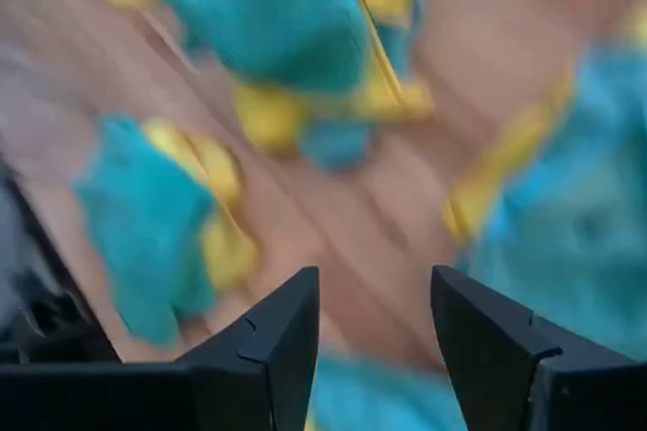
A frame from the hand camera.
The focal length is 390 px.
**Question:** So if the yellow cloth seen at [197, 153] were to go to where the teal towel seen at [373, 396] is, what's that move in the camera's left/right, up/down and forward/back? Answer in centimetres. Use signs: + is right and up and forward.
**Answer:** [14.6, -17.2, -8.5]

**Question:** The teal towel seen at [373, 396]: which way does the teal cloth seen at [146, 205] have to move to get there, right or left?
**Answer:** right

**Question:** would the gripper's fingertips end up beyond the teal cloth seen at [146, 205] after going 7.4 centimetres forward?
**Answer:** No

